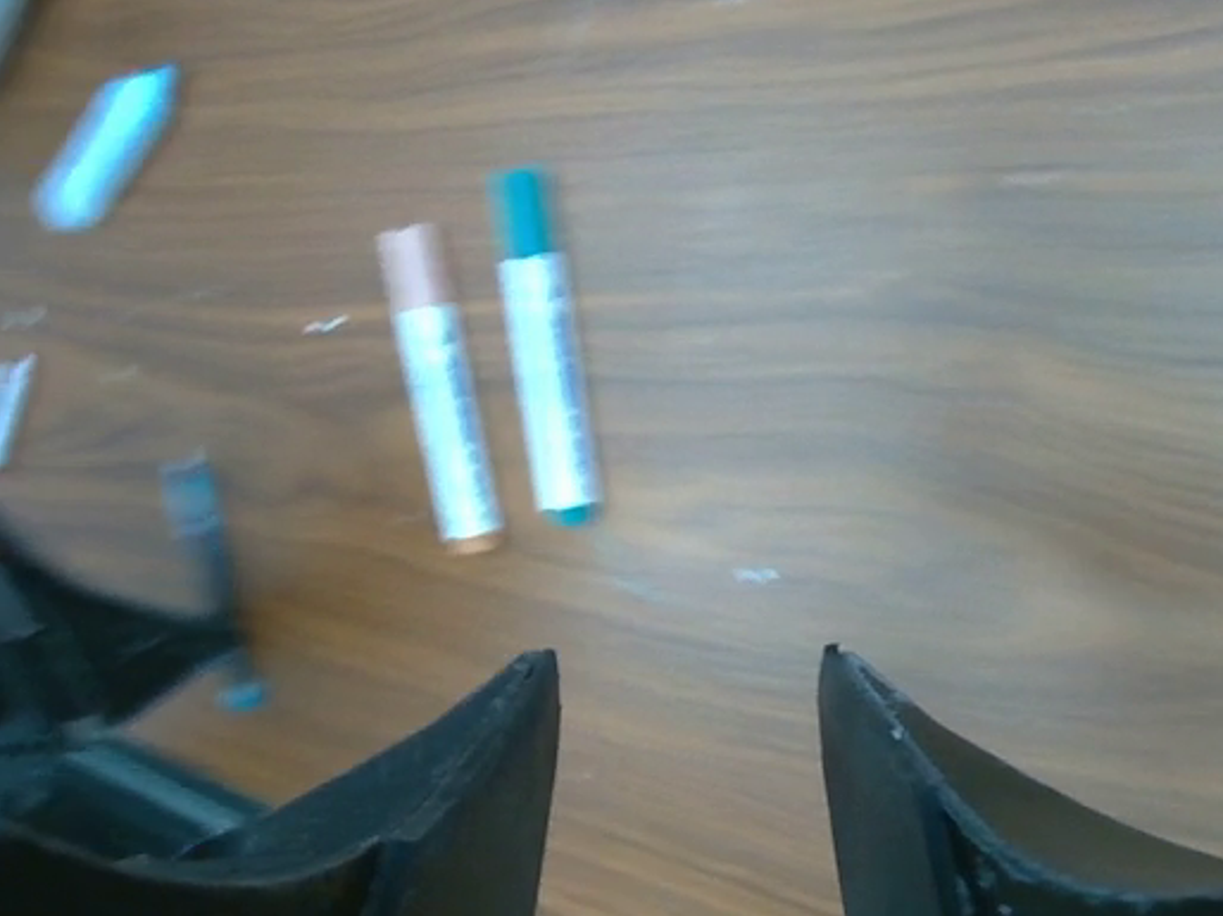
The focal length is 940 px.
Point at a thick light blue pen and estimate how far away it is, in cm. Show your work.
Pixel: (536, 284)
Edge pixels: (515, 169), (573, 524)
Span in pixels = √((573 − 515)² + (524 − 169)²) = 360 px
True span ≈ 12.2 cm
Depth = focal length × true span / span in pixels = 940 × 12.2 / 360 = 31.9 cm
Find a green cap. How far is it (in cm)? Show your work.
Pixel: (519, 189)
Edge pixels: (520, 169), (527, 254)
Span in pixels = √((527 − 520)² + (254 − 169)²) = 85 px
True span ≈ 2.9 cm
Depth = focal length × true span / span in pixels = 940 × 2.9 / 85 = 32.1 cm
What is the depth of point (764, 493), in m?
0.30
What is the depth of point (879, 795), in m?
0.10
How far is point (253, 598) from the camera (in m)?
0.43
